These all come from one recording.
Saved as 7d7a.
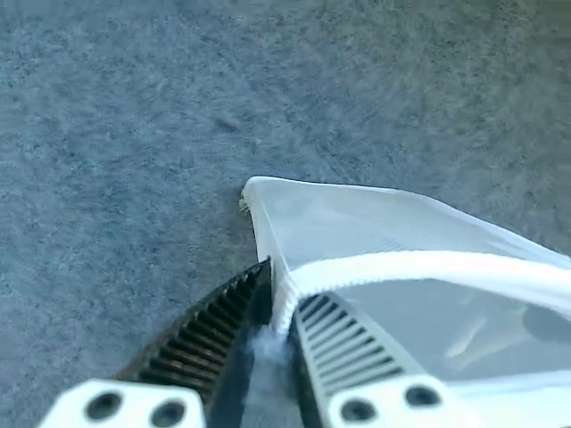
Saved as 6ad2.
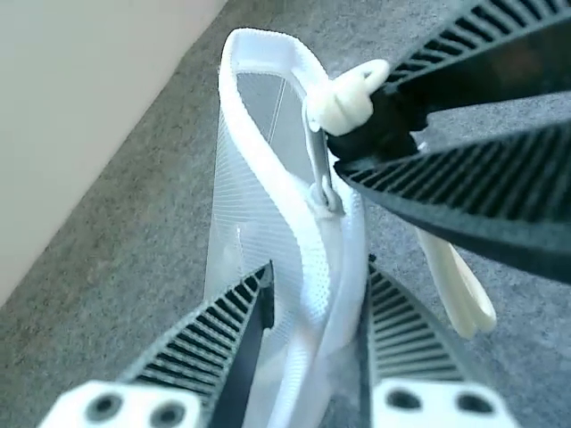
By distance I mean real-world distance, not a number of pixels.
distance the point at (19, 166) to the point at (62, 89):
9.2 centimetres
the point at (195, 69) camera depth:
50.7 centimetres
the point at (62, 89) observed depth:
43.2 centimetres
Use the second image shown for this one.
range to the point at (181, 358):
8.9 centimetres
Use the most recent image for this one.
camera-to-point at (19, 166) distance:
42.2 centimetres
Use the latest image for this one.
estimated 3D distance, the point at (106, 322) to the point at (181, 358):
31.6 centimetres
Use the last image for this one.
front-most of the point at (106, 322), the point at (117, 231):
the point at (106, 322)
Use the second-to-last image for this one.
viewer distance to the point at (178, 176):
30.9 centimetres
